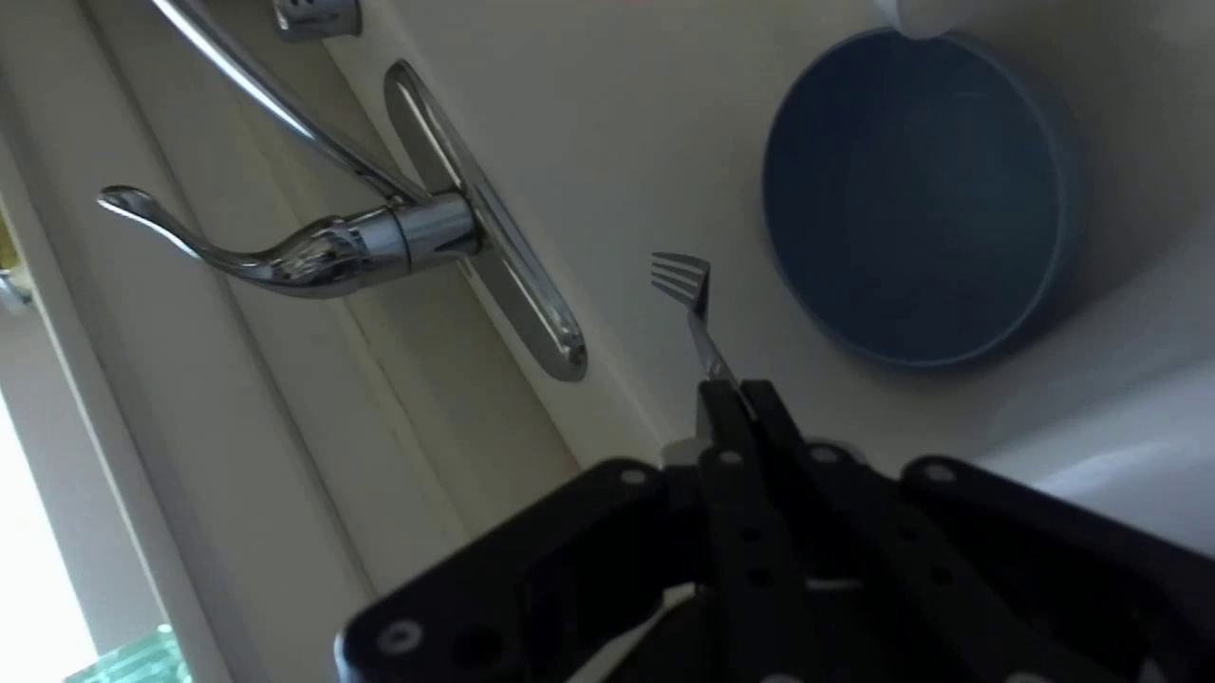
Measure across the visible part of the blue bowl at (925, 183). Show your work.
Real size ≈ 16.9 cm
Edges: (776, 116), (1060, 278)
Size in pixels = √((1060 - 776)² + (278 - 116)²) = 327 px
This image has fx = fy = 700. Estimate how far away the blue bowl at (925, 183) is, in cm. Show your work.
Depth = focal length · real size / size in pixels = 700 · 16.9 / 327 = 36.2 cm
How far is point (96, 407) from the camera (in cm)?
45.3
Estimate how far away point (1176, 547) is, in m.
0.10
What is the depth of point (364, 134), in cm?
56.7
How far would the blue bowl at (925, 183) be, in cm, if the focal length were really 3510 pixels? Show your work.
Depth = focal length · real size / size in pixels = 3510 · 16.9 / 327 = 181.4 cm
